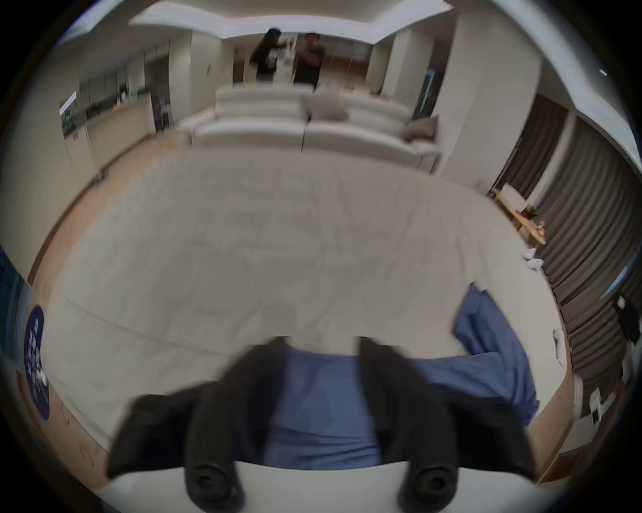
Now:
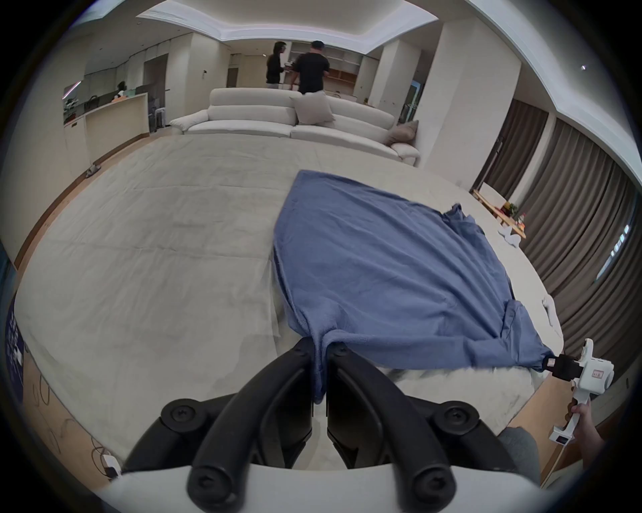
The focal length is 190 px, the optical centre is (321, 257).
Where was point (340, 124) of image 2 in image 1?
[355, 117]
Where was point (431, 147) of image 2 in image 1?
[453, 146]
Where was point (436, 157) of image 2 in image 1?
[457, 157]
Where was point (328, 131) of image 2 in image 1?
[343, 126]
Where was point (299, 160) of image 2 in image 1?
[318, 193]
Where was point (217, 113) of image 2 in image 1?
[225, 111]
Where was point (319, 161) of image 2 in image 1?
[340, 191]
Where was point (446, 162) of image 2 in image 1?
[467, 162]
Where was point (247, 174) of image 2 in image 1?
[261, 226]
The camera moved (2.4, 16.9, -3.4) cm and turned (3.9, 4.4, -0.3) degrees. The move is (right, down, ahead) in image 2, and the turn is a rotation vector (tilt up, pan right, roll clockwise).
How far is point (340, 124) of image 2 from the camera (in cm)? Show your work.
Match in image 1: (355, 117)
Lens distortion: too large to triangulate
Depth by eye ~ 187.7 cm
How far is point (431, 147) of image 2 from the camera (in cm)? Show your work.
Match in image 1: (453, 146)
Lens distortion: too large to triangulate
Depth by eye ~ 148.0 cm
